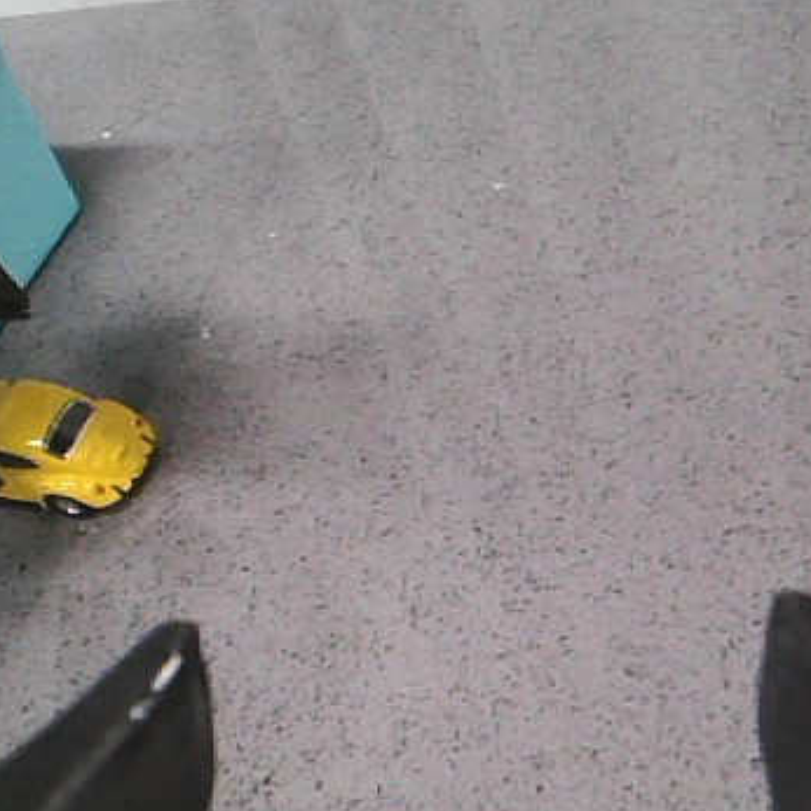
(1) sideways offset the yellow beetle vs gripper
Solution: 16 cm left
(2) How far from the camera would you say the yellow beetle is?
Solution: 44 cm
